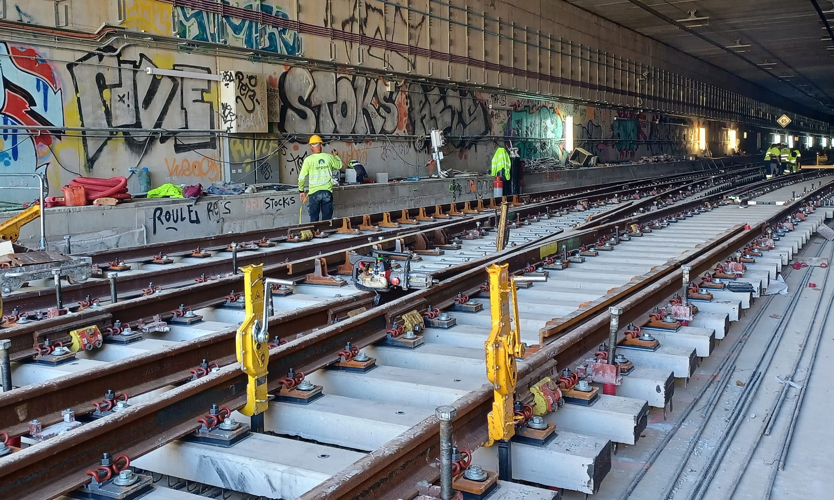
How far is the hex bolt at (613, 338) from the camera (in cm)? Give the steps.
Edge pixels: (615, 306), (614, 363)
Actual span ≈ 37.9 cm
Apparent span = √((615 − 614)² + (363 − 306)²) = 57 px
Focal length ≈ 730 px
Distance = focal length × actual span ÷ apparent span = 730 × 37.9 ÷ 57 = 485.4 cm
